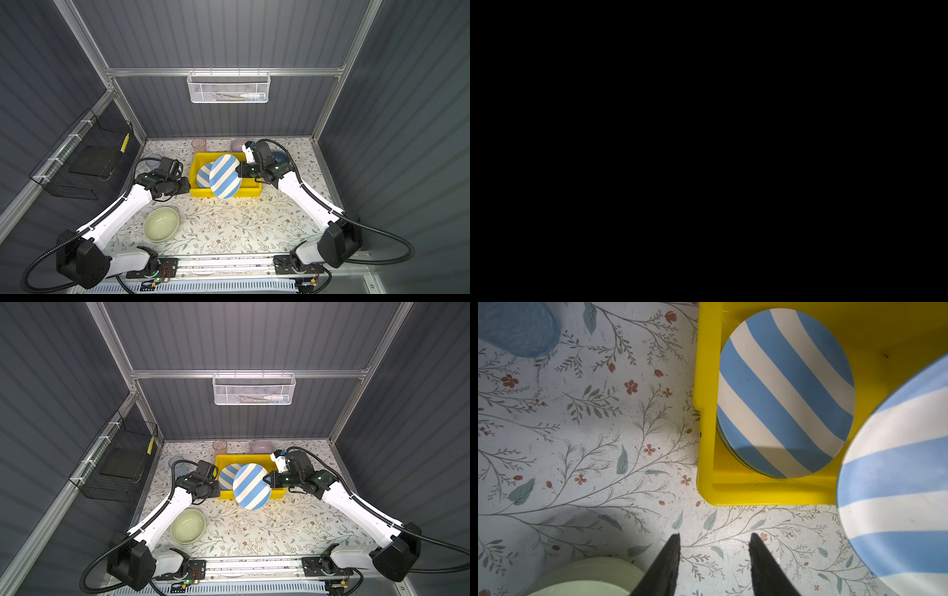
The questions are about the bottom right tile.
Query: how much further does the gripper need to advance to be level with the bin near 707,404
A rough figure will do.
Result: 8 centimeters in the pointing direction.
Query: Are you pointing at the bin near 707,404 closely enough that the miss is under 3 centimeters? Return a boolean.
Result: false
